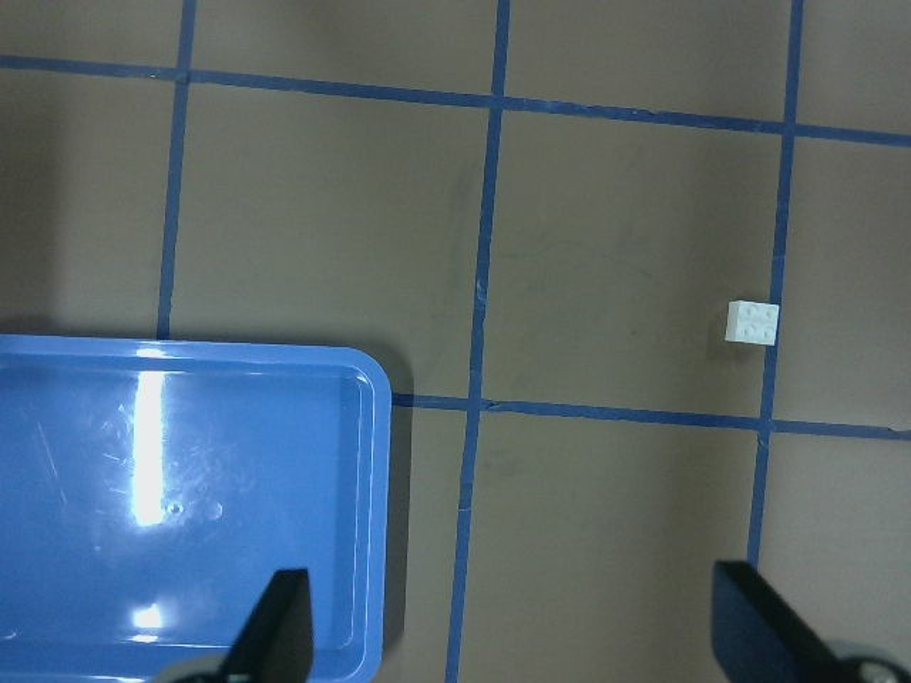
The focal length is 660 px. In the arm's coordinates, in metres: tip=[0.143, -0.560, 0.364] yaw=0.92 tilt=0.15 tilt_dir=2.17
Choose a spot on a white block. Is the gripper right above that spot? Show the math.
White block: pixel (750, 320)
Spot straight below the gripper: (454, 430)
Gap right in the image ≈ 0.236 m
Gap up in the image ≈ 0.081 m
Image right, in the arm's axes = (cos(yaw), sin(yaw)) = (cos(0.92), sin(0.92)) = (0.606, 0.796)
Image up, in the arm's axes = (-sin(yaw), cos(yaw)) = (-0.796, 0.606)
Move = gap right × image right + gap up × image up = 0.236 × (0.606, 0.796) + 0.081 × (-0.796, 0.606) = (0.079, 0.237) m
Goal = tip + move = (0.143, -0.560) + (0.079, 0.237) = (0.222, -0.323) m
Distance to move = √(0.079² + 0.237²) = 0.250 m
Lined up (within 0.02 m)? 0.250 ≥ 0.02, so no
